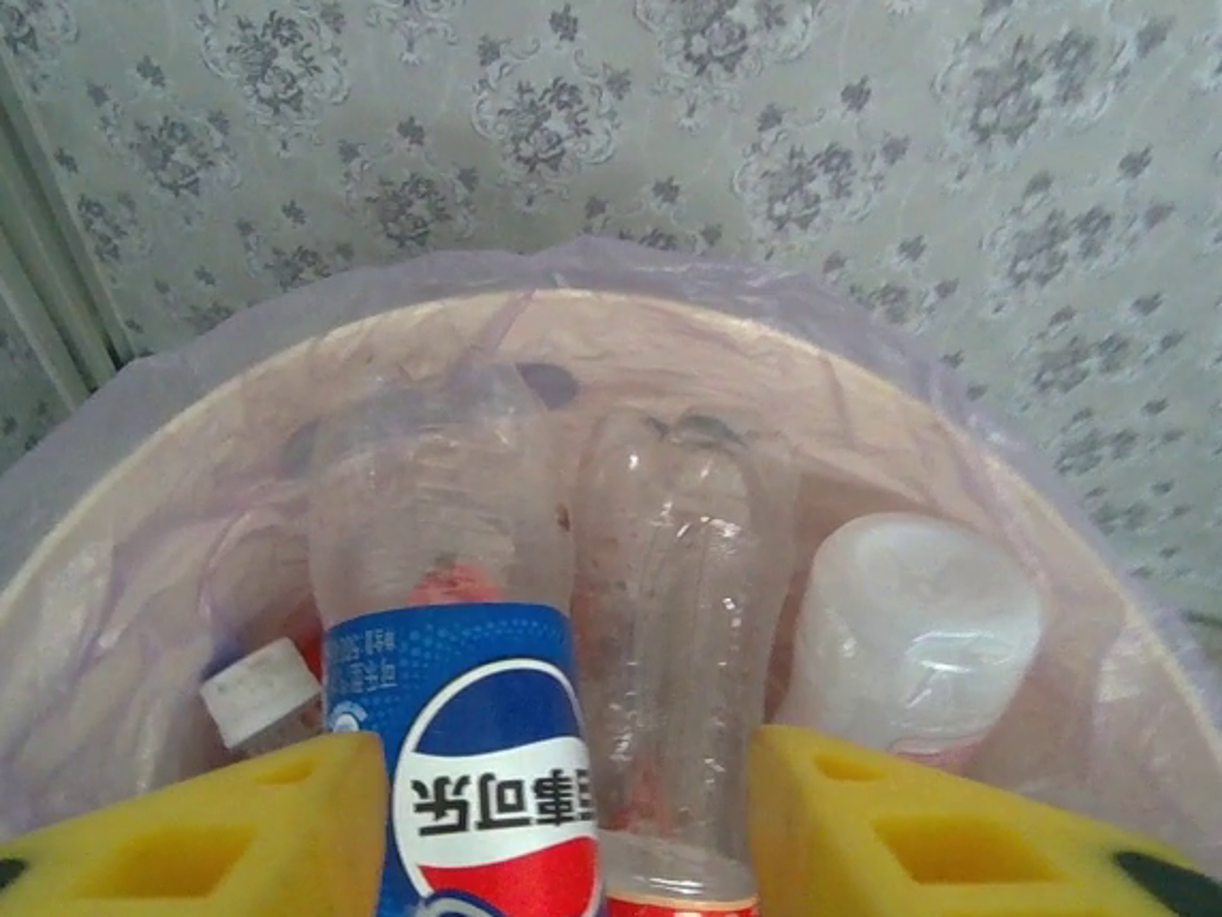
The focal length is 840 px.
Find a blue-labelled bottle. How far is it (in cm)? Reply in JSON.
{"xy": [483, 802], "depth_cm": 15.1}
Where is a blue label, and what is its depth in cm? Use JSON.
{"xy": [464, 689], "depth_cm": 16.0}
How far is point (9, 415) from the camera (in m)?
0.48
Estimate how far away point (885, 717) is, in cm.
20.0
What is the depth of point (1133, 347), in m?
0.41
